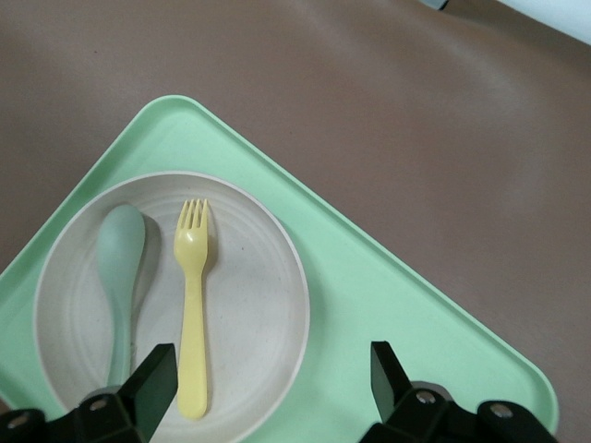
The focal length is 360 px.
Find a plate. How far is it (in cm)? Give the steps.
Pixel: (255, 288)
Edges: (34, 307), (308, 307)
Size in pixels = 308 - 34 = 274 px
Real size ≈ 19.6 cm
Depth = focal length × real size / size in pixels = 360 × 19.6 / 274 = 25.8 cm
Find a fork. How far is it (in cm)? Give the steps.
Pixel: (191, 226)
Edges: (190, 417), (191, 199)
Size in pixels = √((191 - 190)² + (417 - 199)²) = 218 px
Real size ≈ 15.7 cm
Depth = focal length × real size / size in pixels = 360 × 15.7 / 218 = 25.9 cm
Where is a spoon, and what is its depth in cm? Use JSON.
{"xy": [122, 233], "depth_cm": 24.3}
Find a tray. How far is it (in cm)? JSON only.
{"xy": [367, 297], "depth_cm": 26.4}
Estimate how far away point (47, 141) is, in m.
0.302
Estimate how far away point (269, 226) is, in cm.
25.8
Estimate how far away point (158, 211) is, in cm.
26.9
